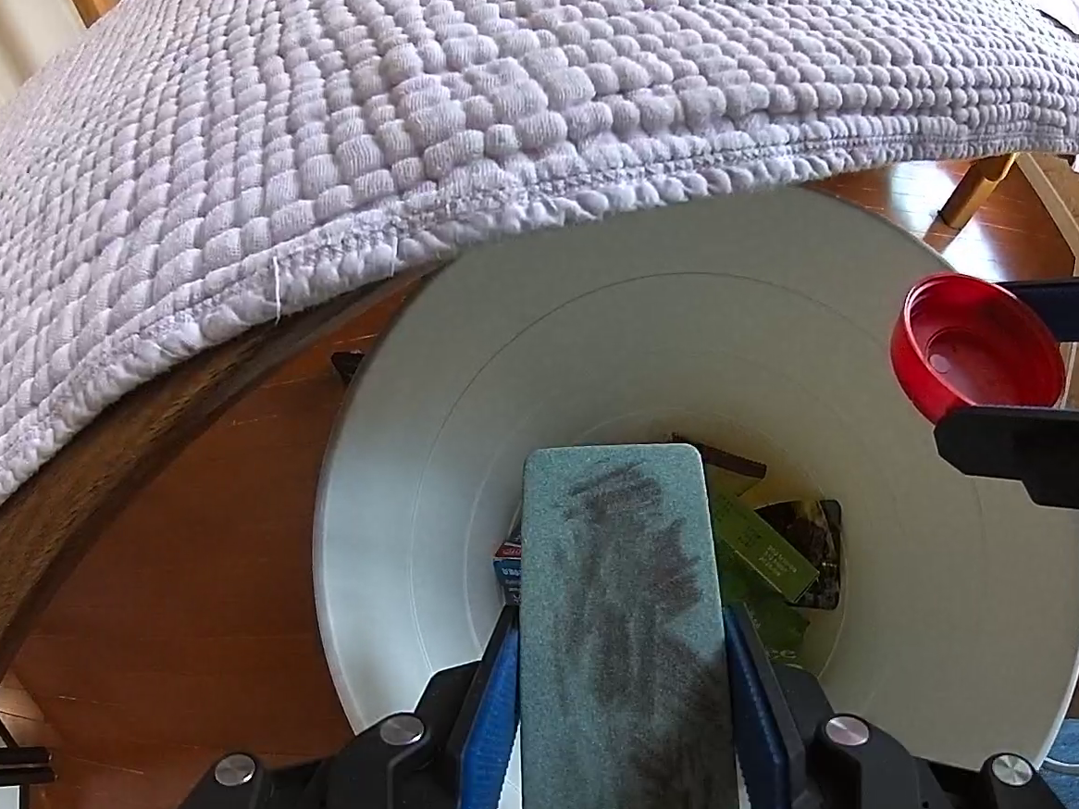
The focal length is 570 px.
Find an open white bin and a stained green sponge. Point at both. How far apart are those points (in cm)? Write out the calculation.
Open white bin: at (403, 479), depth ≈ 17.9 cm
Stained green sponge: at (625, 654), depth ≈ 10.1 cm
Gap across the image ≈ 8.0 cm
Depth gap = 17.9 - 10.1 = 7.8 cm
Total distance = √(gap across the image² + depth gap²) = √(8.0² + 7.8²) = 11.2 cm
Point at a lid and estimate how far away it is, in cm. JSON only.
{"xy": [977, 348], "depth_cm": 11.9}
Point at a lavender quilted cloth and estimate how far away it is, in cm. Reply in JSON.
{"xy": [439, 90], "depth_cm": 9.4}
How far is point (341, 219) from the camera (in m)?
0.08
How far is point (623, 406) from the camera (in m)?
0.30
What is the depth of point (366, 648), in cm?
14.4
